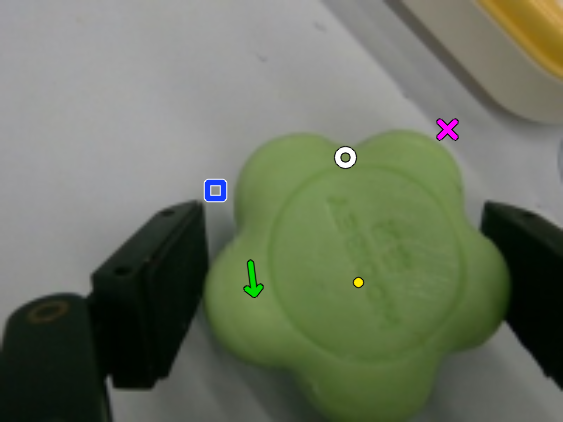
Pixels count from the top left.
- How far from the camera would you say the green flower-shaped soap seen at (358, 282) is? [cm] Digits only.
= 7.2
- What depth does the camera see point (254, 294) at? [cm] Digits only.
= 7.3
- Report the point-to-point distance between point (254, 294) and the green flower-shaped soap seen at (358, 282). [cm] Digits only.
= 2.0
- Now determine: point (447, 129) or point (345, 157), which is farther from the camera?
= point (447, 129)
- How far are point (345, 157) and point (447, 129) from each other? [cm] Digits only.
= 5.7
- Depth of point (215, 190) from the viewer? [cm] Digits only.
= 11.2
